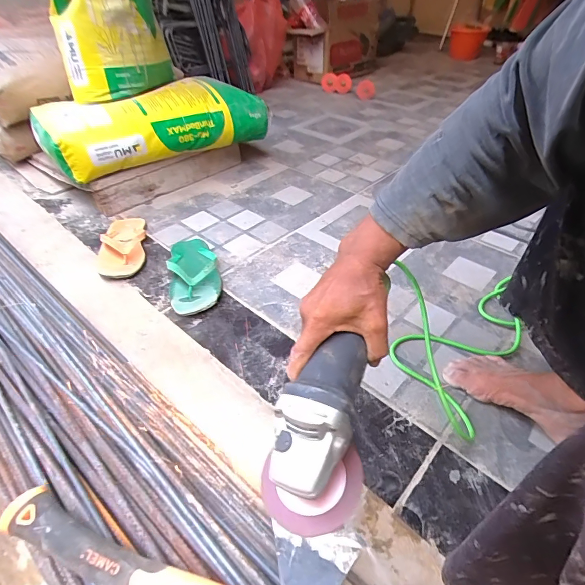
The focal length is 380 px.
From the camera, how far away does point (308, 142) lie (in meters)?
1.238

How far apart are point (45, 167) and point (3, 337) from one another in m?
0.599

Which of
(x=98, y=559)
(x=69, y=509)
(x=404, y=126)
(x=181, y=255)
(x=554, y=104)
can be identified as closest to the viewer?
(x=554, y=104)

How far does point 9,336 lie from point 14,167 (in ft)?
2.205

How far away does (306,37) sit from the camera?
1.634 meters

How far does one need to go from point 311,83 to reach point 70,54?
1.230 metres

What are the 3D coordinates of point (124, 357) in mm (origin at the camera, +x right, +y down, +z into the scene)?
(-279, 109, 629)

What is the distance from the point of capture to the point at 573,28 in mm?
255

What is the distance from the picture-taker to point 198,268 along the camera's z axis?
0.757 meters

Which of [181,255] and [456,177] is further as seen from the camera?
[181,255]

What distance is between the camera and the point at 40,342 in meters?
0.601

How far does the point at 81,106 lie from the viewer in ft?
2.736

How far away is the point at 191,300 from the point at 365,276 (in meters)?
0.401

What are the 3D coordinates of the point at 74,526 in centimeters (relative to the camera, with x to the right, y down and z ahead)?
(-22.0, 23.7, 38.2)

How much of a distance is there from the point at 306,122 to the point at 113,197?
0.805 m

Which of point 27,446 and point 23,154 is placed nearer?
point 27,446

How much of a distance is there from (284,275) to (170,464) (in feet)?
1.395

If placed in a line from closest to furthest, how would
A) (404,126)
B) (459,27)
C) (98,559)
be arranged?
(98,559), (404,126), (459,27)

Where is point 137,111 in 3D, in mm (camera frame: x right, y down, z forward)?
(-348, -405, 848)

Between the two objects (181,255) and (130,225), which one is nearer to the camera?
(181,255)

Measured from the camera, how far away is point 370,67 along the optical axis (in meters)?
1.918

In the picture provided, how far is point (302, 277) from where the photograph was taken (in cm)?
77.1

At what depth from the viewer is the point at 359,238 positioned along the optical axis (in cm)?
40.3
